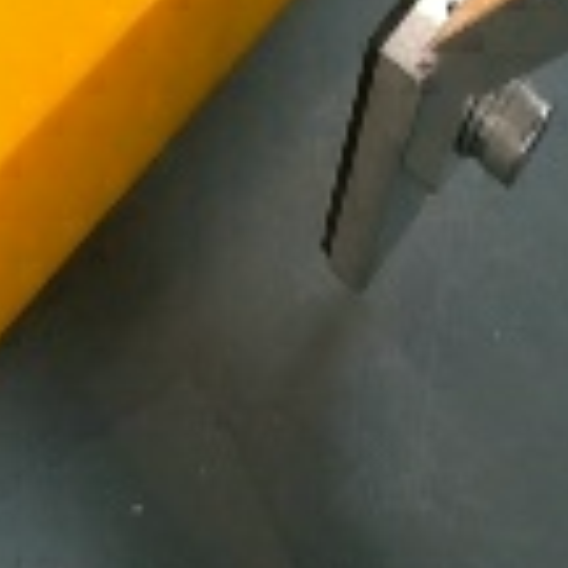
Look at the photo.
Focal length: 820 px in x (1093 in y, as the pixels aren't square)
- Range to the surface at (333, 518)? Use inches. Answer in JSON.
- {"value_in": 5.6}
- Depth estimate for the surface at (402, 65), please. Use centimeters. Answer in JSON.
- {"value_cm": 10.4}
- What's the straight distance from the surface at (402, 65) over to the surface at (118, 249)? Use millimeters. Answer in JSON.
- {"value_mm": 67}
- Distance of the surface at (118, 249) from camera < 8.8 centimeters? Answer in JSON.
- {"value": false}
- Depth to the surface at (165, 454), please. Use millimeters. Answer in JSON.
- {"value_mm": 139}
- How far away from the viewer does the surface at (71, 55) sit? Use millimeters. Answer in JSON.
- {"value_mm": 119}
